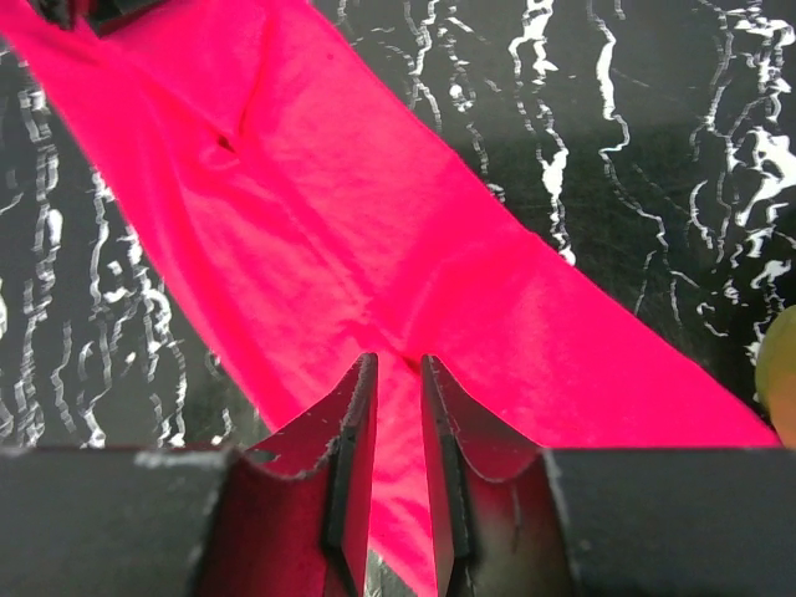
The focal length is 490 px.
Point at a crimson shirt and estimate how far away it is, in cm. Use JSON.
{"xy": [374, 224], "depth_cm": 31.9}
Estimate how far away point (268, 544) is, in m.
0.040
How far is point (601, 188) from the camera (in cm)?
29.8
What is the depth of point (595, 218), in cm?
29.8
